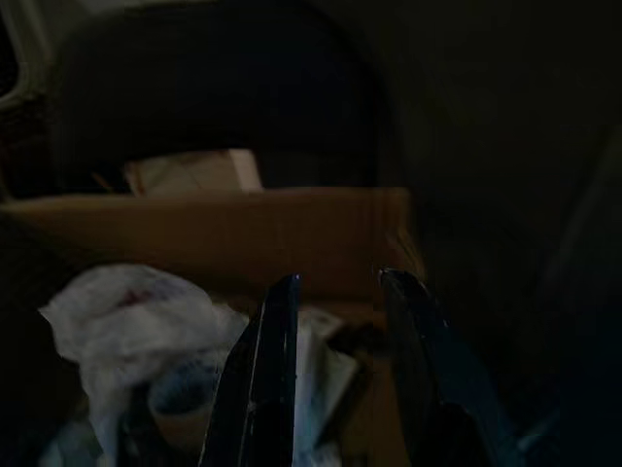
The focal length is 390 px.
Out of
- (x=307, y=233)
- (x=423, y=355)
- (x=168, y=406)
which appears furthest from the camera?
(x=307, y=233)

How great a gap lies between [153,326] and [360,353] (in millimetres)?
222

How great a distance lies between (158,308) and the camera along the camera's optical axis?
395 mm

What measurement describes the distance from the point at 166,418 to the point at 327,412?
14.5cm

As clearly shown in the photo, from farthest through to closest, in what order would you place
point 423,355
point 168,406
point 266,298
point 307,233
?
point 307,233 → point 168,406 → point 266,298 → point 423,355

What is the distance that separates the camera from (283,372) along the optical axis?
7.1 cm

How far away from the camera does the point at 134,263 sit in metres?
0.484

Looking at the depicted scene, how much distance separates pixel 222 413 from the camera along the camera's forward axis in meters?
0.068

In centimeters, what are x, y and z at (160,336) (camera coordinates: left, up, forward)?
(14.1, -10.1, 36.9)

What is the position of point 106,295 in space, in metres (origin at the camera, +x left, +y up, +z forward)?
(0.212, -0.070, 0.410)

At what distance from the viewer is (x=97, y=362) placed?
360 millimetres

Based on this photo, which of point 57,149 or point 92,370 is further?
point 57,149

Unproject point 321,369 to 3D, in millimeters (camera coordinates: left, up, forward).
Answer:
(-10, -142, 398)

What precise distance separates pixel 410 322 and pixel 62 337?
1.308ft

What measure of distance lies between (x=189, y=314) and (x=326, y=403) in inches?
6.24

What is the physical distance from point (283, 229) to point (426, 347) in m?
0.360

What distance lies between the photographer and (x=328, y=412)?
38.1 cm

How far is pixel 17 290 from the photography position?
45.4 cm

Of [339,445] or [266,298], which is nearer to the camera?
[266,298]

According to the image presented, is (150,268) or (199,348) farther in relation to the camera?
(150,268)

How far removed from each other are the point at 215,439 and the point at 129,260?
46.6 cm

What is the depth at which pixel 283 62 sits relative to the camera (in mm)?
468

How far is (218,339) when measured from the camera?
1.207ft
